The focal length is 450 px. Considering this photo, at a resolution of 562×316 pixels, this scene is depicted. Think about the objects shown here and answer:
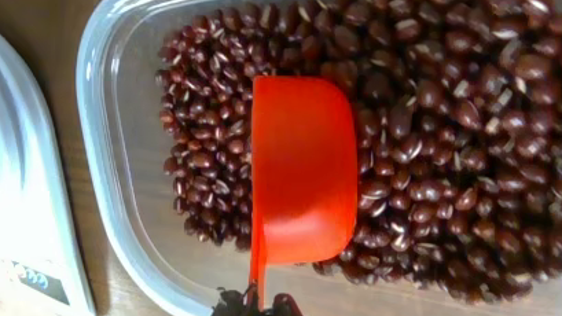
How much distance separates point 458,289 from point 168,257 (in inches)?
3.95

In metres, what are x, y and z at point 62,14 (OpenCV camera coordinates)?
(-0.131, -0.087, 0.262)

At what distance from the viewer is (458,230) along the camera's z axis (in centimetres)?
13.3

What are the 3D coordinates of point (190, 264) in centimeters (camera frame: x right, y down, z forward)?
(-3.4, 4.0, 16.8)

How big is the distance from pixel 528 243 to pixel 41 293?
333 millimetres

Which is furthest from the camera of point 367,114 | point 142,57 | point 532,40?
point 142,57

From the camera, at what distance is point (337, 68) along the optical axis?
13.2 cm

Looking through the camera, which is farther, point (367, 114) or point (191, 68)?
point (191, 68)

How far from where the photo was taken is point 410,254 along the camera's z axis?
14.1 centimetres

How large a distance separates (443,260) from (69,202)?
0.260m

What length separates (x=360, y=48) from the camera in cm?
13.0

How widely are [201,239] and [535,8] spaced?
0.132 m

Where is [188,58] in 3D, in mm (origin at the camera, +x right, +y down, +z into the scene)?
(-32, -35, 156)

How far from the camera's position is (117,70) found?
0.151m

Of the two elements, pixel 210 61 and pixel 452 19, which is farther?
pixel 210 61

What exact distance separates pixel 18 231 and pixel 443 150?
30.0 centimetres

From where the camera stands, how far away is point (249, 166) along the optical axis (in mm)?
155

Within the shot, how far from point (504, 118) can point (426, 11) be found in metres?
0.035

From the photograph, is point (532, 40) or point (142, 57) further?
point (142, 57)

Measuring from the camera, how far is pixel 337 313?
21.8 cm

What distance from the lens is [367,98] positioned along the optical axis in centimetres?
13.1

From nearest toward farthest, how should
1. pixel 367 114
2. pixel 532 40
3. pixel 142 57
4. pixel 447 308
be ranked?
pixel 532 40, pixel 367 114, pixel 142 57, pixel 447 308

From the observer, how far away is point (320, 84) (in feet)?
0.407
